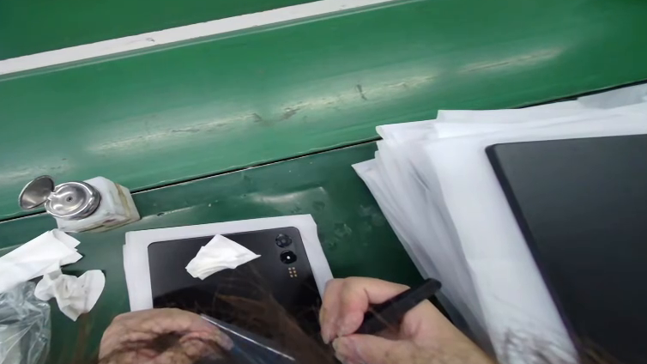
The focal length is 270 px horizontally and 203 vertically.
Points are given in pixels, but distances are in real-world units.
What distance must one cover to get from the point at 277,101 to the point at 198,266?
0.938ft

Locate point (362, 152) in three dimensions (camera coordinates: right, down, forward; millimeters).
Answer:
(44, -49, 381)

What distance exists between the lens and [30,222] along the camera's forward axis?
214 millimetres

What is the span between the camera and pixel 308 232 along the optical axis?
0.315m

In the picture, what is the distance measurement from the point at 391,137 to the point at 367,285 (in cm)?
18.2

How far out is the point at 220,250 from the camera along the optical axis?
0.268 metres

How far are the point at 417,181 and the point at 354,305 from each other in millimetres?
157

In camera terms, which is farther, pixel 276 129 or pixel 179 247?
pixel 276 129

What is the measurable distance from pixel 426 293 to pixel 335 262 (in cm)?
10.1

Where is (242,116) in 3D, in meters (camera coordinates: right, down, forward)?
(-0.099, -0.113, 0.348)

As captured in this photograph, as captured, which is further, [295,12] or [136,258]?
[295,12]

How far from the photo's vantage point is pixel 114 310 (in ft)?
0.793

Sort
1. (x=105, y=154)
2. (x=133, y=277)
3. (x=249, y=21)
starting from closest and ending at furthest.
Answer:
(x=133, y=277)
(x=105, y=154)
(x=249, y=21)

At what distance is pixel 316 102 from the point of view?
38.9 centimetres

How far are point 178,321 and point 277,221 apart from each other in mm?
148

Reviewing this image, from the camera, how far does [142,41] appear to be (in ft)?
1.087

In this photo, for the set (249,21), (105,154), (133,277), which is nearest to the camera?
(133,277)

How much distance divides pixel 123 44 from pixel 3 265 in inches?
16.98

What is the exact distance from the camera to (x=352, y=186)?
1.171 ft

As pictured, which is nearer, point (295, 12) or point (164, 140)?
point (164, 140)

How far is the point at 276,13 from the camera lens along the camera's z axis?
1.374ft

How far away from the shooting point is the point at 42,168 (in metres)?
0.240

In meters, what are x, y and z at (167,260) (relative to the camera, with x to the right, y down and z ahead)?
(-0.146, 0.107, 0.250)
